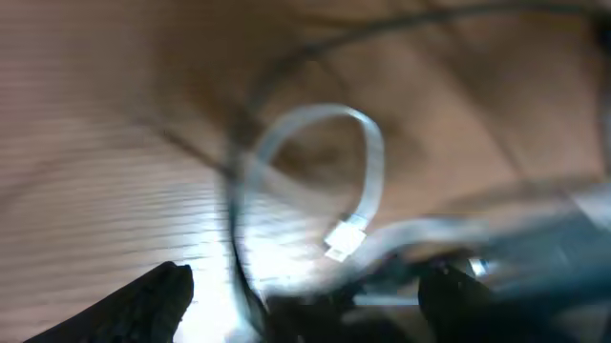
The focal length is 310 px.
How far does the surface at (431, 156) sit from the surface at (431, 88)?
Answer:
4.3 centimetres
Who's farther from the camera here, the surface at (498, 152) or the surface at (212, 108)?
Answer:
the surface at (498, 152)
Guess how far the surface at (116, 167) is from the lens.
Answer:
15.7 centimetres
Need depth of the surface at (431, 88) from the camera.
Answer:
19.0 centimetres
